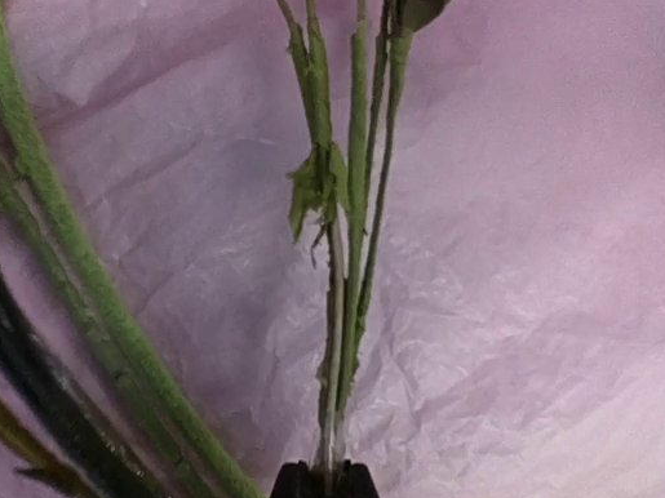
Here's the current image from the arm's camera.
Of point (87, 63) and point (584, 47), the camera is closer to point (87, 63).
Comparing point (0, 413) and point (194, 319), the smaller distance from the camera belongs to point (0, 413).
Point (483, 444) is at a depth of 0.120 m.
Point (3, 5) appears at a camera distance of 0.096 m.
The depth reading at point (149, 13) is 0.113 m.
